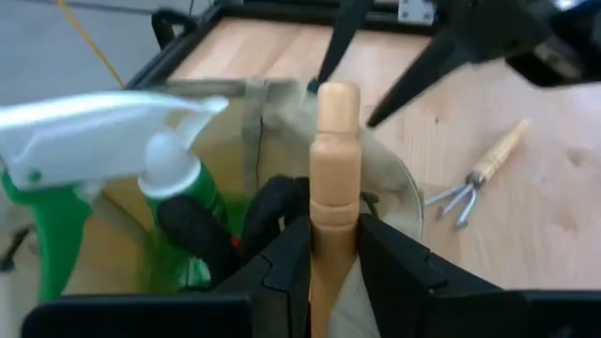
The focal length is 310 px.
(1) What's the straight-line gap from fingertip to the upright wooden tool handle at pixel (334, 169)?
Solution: 0.026 m
